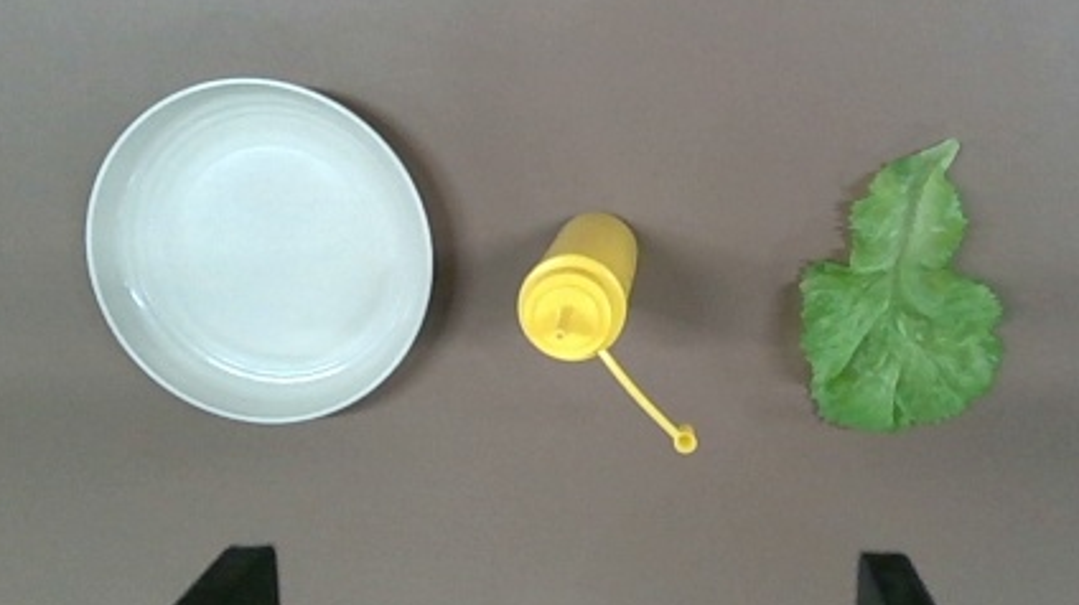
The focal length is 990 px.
- Viewed from the camera, which direction does the green lettuce leaf move if it trades places with the yellow squeeze bottle at (578,285): right or left?
- left
- Wedging a spacer between the green lettuce leaf and the yellow squeeze bottle at (578,285), should it be placed just left or right of the yellow squeeze bottle at (578,285) in the image?
- right
